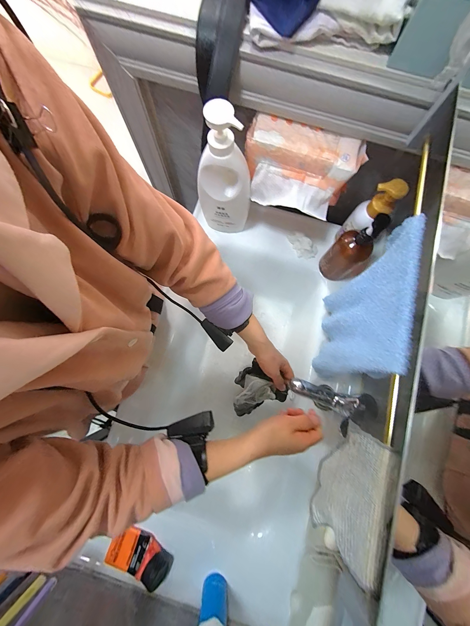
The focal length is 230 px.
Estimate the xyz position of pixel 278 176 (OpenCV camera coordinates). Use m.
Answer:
(0.091, -0.286, 0.487)

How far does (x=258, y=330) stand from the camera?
434 millimetres

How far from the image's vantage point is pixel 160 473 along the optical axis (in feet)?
1.00

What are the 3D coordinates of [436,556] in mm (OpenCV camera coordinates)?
(256, 310, 297)

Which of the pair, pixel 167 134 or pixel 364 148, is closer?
pixel 364 148

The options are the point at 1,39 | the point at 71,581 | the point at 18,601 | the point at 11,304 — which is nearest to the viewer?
the point at 1,39

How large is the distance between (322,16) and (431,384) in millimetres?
597

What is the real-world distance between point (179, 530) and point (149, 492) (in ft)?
1.27

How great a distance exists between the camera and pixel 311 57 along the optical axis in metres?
0.37

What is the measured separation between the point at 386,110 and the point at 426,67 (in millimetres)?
81

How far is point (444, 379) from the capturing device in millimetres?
392

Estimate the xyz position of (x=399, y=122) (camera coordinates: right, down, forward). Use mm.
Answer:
(278, -322, 395)

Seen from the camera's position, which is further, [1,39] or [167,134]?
[167,134]

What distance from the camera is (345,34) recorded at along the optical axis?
1.148 ft

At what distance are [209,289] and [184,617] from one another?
62.0 cm

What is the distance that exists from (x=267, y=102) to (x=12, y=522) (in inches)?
25.82

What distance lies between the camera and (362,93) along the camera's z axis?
37.9cm

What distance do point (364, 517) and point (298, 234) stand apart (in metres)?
0.56

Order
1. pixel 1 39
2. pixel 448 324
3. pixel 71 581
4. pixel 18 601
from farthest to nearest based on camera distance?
pixel 448 324, pixel 71 581, pixel 18 601, pixel 1 39

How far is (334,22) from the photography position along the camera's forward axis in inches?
13.51

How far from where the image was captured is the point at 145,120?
53.1cm

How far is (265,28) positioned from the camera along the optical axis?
1.143 feet

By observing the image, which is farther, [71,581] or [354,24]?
[71,581]
